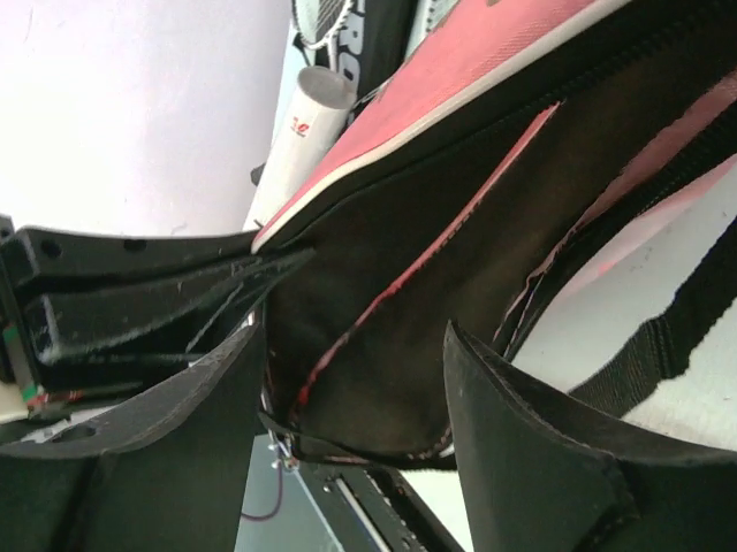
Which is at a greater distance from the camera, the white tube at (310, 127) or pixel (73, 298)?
the white tube at (310, 127)
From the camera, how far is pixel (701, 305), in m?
0.281 metres
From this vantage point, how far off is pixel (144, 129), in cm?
75.8 centimetres
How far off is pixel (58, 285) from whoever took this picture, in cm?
17.8 centimetres
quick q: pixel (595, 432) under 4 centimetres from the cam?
no
